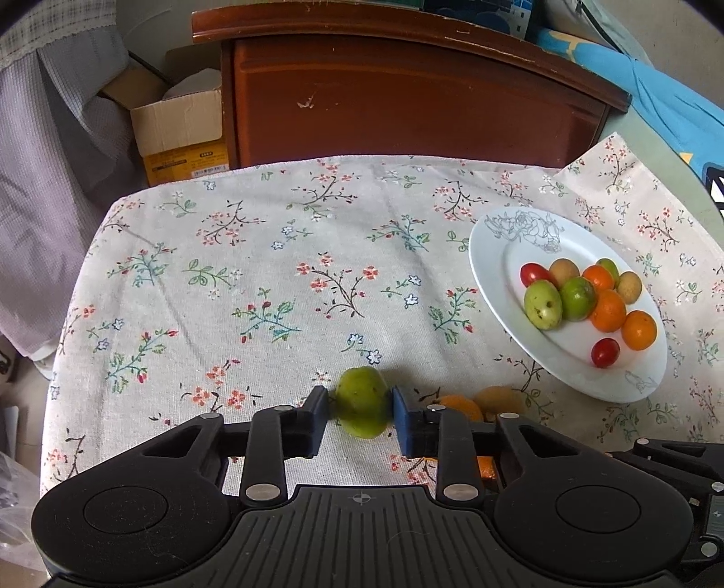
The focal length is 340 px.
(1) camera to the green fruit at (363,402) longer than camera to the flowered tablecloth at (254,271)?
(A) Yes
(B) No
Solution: (B) No
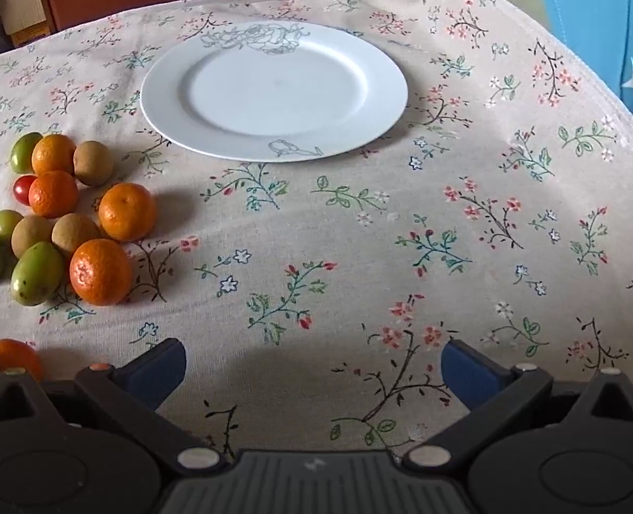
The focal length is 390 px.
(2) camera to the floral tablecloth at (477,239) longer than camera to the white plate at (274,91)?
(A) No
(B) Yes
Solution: (A) No
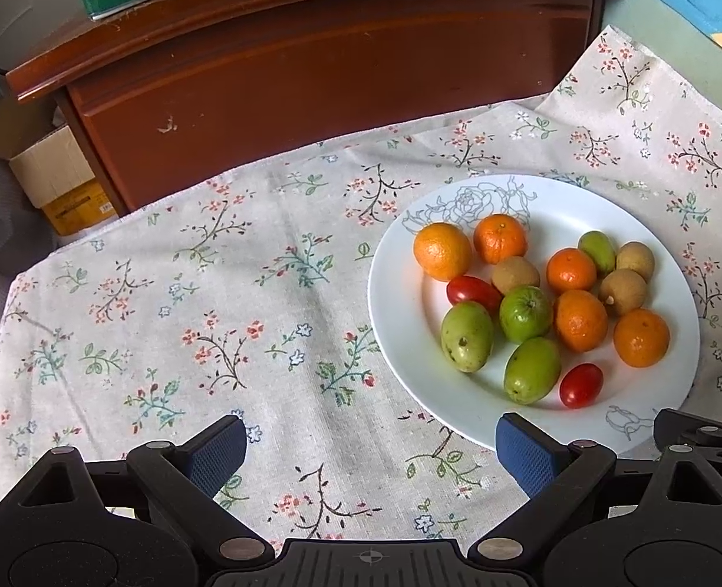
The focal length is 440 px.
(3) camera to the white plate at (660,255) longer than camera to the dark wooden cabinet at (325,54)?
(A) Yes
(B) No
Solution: (B) No
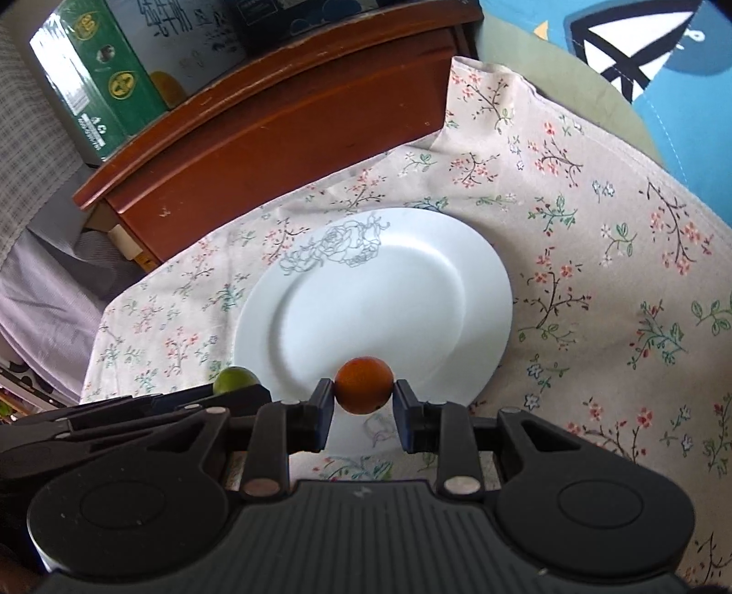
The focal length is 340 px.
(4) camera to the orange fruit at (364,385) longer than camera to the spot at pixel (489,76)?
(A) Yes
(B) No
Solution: (B) No
